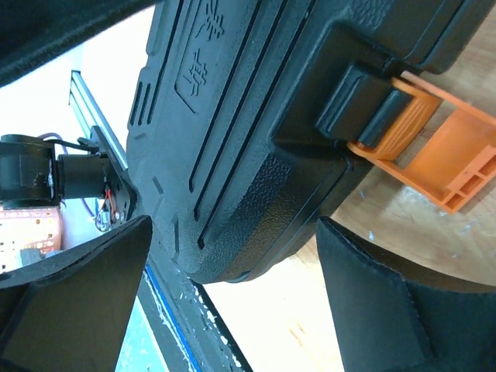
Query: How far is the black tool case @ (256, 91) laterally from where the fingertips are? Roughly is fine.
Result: Right: 10 mm
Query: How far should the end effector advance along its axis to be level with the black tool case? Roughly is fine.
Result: 16 mm
